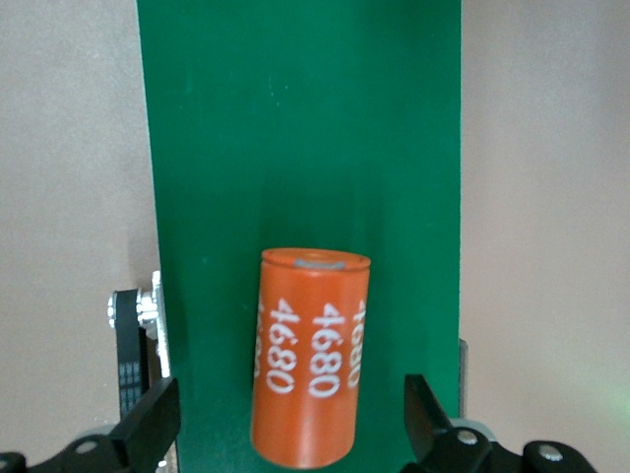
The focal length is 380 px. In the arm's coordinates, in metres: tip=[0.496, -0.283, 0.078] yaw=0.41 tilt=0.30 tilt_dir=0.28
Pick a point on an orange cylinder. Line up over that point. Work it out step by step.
Orange cylinder: at (310, 360)
Where the gripper would land: (294, 385)
Gap right in the picture: about 0.002 m
Gap up in the picture: about 0.020 m
Picture right, in the arm's axes = (cos(yaw), sin(yaw)) = (cos(0.41), sin(0.41)) = (0.917, 0.399)
Picture up, in the arm's axes = (-sin(yaw), cos(yaw)) = (-0.399, 0.917)
Move = gap right * picture right + gap up * picture up = 0.002 * (0.917, 0.399) + 0.020 * (-0.399, 0.917) = (-0.006, 0.019) m
New position = tip + move = (0.496, -0.283) + (-0.006, 0.019) = (0.490, -0.264) m
Length of the move = sqrt((-0.006)^2 + 0.019^2) = 0.01992 m
Lined up to begin with (within 0.02 m)? 0.01992 < 0.02, so yes
